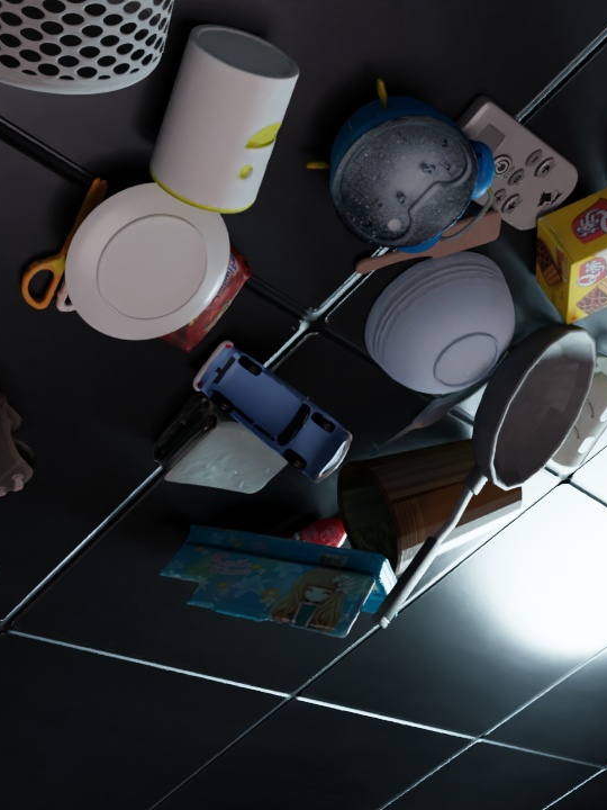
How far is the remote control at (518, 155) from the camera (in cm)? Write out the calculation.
Opposite edges: (460, 121), (562, 203)
Actual size parallel to the image plane ≈ 11.5 cm
Size in the image = √((562 − 460)² + (203 − 121)²) = 131 px
Focal length ≈ 1030 px
Distance from the camera = focal length × actual size ÷ size in the image = 1030 × 11.5 ÷ 131 = 90.4 cm
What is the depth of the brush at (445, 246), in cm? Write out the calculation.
Opposite edges: (356, 272), (501, 221)
Actual size parallel to the image plane ≈ 13.9 cm
Size in the image = √((501 − 356)² + (272 − 221)²) = 154 px
Distance from the camera = focal length × actual size ÷ size in the image = 1030 × 13.9 ÷ 154 = 93.0 cm
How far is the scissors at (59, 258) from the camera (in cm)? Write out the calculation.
Opposite edges: (95, 178), (31, 307)
Actual size parallel to the image plane ≈ 11.4 cm
Size in the image = √((95 − 31)² + (307 − 178)²) = 144 px
Distance from the camera = focal length × actual size ÷ size in the image = 1030 × 11.4 ÷ 144 = 81.5 cm
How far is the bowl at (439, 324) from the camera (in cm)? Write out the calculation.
Opposite edges: (364, 326), (515, 326)
Actual size parallel to the image plane ≈ 14.4 cm
Size in the image = 515 − 364 = 151 px
Distance from the camera = focal length × actual size ÷ size in the image = 1030 × 14.4 ÷ 151 = 98.2 cm
